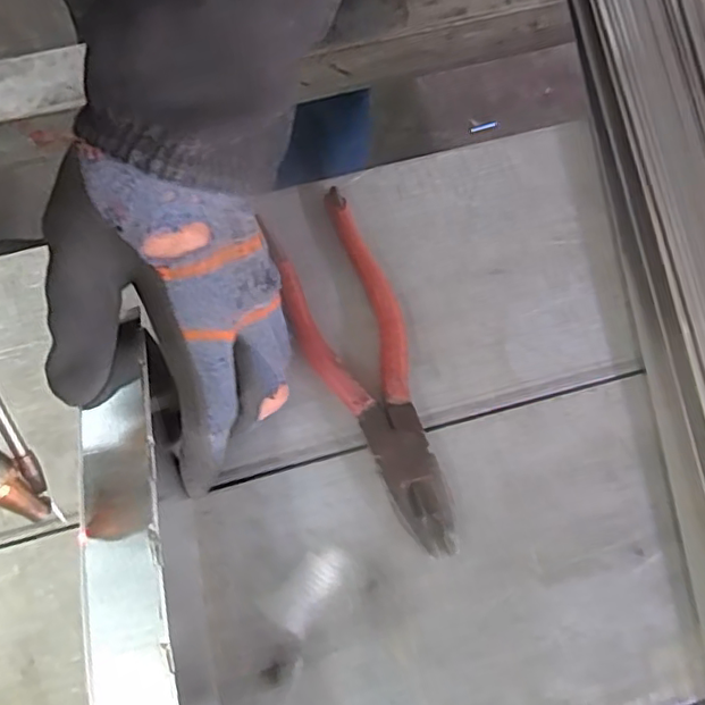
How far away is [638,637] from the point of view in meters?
0.292

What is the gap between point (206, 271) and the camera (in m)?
0.251

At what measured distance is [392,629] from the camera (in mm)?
293

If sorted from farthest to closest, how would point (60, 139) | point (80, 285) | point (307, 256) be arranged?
1. point (60, 139)
2. point (307, 256)
3. point (80, 285)

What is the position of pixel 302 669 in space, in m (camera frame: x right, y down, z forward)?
(-0.023, 0.145, 0.290)

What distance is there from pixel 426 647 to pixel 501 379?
0.441ft

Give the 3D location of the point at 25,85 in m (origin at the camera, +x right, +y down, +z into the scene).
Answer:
(-0.262, -0.214, 0.513)

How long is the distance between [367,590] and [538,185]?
23.7 centimetres

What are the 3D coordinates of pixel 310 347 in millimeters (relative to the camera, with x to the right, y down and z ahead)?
(-21, -2, 320)

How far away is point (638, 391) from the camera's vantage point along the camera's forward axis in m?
0.325

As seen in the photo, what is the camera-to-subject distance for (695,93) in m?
0.359

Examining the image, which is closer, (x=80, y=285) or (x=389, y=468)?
(x=80, y=285)

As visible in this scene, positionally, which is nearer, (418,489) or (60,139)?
(418,489)

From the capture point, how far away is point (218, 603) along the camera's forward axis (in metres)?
0.298

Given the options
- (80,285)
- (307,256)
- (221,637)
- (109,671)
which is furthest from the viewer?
(307,256)

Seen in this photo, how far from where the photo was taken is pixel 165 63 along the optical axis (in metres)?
0.232

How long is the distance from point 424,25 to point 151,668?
514 millimetres

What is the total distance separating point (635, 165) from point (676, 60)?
0.079m

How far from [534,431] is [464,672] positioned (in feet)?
0.386

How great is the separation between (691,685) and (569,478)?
0.104 metres

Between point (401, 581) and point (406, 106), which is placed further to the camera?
point (406, 106)

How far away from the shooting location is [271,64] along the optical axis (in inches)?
9.68

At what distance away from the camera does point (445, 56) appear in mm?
571
